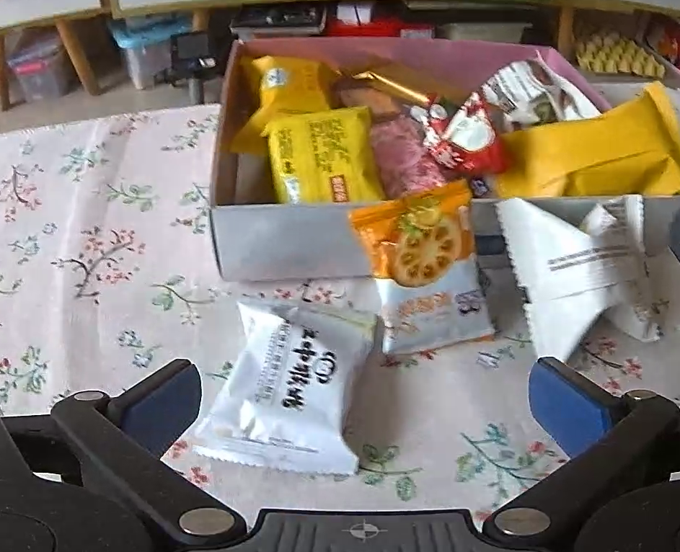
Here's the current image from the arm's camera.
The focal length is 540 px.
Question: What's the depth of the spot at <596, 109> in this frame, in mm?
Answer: It's roughly 332 millimeters from the lens.

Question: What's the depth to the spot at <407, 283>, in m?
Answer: Estimated at 0.216 meters.

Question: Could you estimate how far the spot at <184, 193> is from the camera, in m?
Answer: Roughly 0.314 meters from the viewpoint.

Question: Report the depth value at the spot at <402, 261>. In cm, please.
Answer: The spot at <402, 261> sits about 21.4 centimeters away.

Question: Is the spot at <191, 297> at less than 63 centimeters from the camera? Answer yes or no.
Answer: Yes.

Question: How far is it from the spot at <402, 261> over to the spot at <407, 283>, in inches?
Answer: Roughly 0.4 inches.

